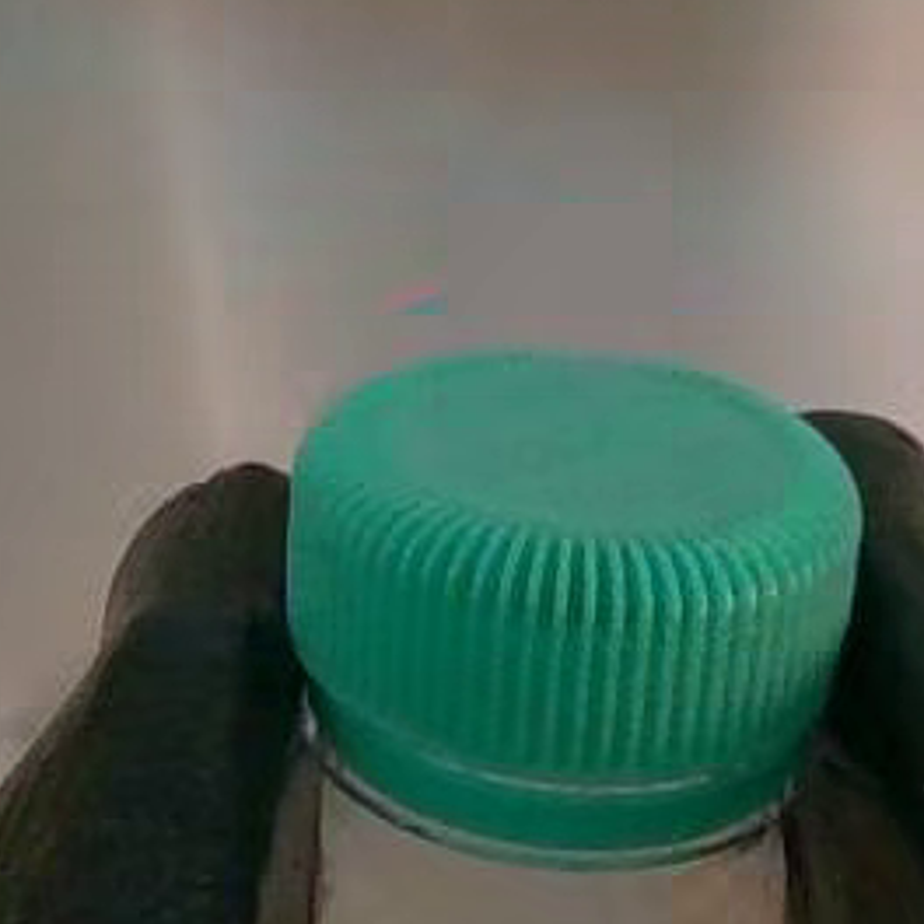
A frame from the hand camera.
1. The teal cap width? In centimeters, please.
2.9 cm or so.
